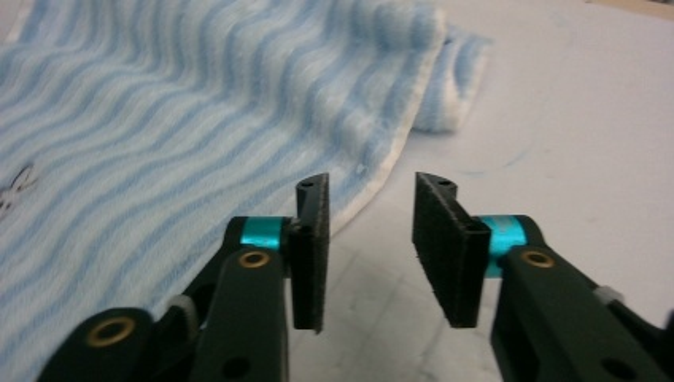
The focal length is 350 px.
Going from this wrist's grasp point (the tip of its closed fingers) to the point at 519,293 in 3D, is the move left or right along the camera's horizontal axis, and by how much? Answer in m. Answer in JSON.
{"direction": "right", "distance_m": 0.025}

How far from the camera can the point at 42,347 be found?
11.8cm

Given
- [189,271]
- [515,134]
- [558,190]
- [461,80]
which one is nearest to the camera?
[189,271]

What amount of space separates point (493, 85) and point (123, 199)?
0.660ft

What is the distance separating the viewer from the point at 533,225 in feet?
0.262

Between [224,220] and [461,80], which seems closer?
[224,220]

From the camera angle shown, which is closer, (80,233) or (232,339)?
(232,339)

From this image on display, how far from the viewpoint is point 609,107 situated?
185mm

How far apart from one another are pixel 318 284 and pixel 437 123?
12.7cm

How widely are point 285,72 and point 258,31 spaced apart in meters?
0.031

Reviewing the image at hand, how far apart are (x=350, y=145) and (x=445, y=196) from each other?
88 millimetres

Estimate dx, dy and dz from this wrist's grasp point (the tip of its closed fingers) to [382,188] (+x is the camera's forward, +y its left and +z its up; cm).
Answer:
(4.4, -1.2, 0.7)

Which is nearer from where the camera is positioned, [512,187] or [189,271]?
[189,271]

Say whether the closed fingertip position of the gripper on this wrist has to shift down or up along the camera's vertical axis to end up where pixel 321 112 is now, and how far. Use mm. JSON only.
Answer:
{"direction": "up", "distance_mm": 46}

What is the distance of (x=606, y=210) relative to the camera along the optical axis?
14.7 centimetres

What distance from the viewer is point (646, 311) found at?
0.401ft

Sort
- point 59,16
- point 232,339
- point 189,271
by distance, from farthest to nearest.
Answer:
point 59,16
point 189,271
point 232,339

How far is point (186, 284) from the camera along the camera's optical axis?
5.10 inches

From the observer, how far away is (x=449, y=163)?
0.539 ft

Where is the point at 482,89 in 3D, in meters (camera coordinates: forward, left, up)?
(0.195, -0.083, 0.057)

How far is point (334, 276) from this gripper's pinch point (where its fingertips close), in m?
0.034

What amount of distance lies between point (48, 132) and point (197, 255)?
0.122m

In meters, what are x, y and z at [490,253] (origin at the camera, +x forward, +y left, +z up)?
(0.075, -0.034, -0.014)

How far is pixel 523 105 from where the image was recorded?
187mm

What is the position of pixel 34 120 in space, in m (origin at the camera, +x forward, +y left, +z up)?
(0.188, 0.166, 0.039)

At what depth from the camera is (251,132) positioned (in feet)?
0.587

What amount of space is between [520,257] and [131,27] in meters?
0.253
